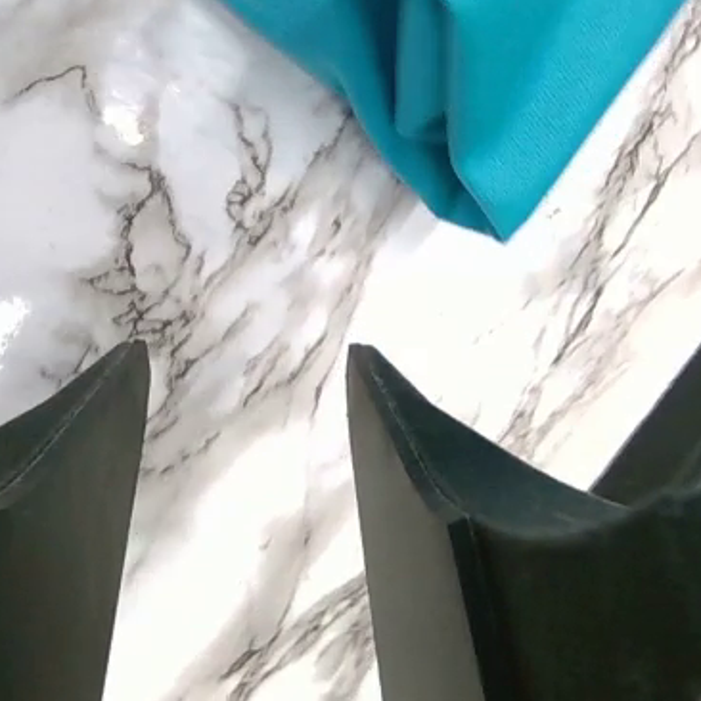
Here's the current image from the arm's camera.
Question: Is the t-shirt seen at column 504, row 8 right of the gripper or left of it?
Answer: Hmm, right.

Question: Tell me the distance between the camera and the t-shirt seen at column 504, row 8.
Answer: Around 5.6in.

